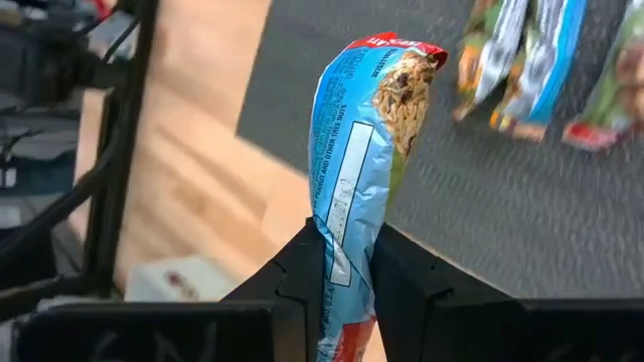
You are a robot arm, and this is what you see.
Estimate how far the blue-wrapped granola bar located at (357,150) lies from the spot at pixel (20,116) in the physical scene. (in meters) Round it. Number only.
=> 1.67
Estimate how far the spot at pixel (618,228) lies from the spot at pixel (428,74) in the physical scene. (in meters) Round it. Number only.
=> 0.21
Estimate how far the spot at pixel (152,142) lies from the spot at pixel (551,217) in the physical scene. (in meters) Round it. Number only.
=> 0.49
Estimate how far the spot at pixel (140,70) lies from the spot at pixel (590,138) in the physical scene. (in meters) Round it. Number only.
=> 0.52
